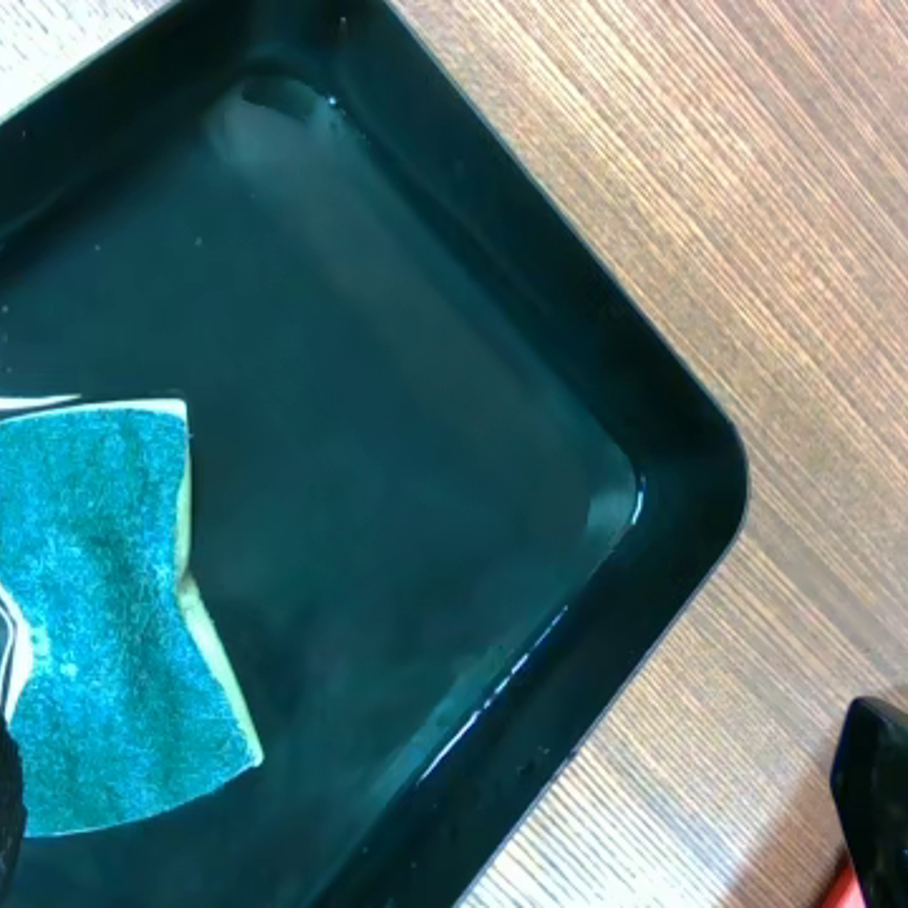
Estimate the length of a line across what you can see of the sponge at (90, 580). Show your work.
Physical size ≈ 8.7 cm
Edge pixels: (50, 411), (147, 818)
Size in pixels = √((147 - 50)² + (818 - 411)²) = 418 px
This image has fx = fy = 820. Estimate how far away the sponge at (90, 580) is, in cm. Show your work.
Depth = focal length × physical size / size in pixels = 820 × 8.7 / 418 = 17.1 cm
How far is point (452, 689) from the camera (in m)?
0.226
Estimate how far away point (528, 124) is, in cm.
25.7
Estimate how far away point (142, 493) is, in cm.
17.6
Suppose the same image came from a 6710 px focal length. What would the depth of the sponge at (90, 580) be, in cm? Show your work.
Depth = focal length × physical size / size in pixels = 6710 × 8.7 / 418 = 139.7 cm
